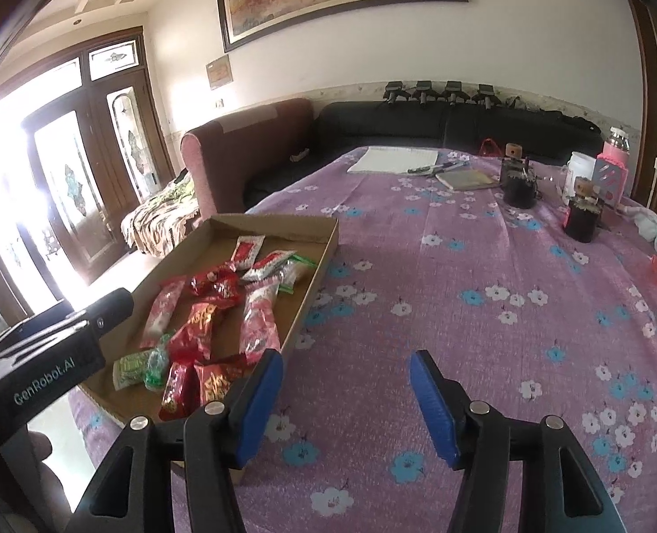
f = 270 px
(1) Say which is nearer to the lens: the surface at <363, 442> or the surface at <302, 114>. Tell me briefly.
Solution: Looks like the surface at <363, 442>.
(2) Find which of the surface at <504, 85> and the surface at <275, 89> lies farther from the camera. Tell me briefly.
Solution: The surface at <275, 89>.
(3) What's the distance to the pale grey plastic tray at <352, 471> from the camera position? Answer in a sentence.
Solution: I can't see the pale grey plastic tray here.
